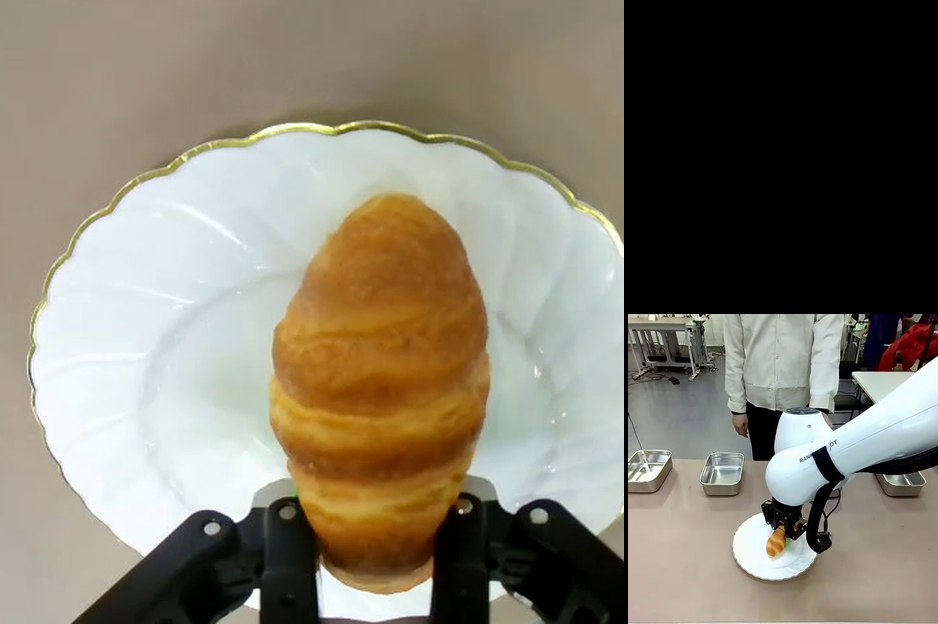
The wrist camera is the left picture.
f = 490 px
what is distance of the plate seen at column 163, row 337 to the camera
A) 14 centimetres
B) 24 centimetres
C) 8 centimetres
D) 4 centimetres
A)
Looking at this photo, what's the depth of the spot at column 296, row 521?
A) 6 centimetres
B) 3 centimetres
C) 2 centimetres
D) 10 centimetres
D)
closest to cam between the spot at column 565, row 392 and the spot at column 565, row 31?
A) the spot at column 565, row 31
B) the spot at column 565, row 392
A)
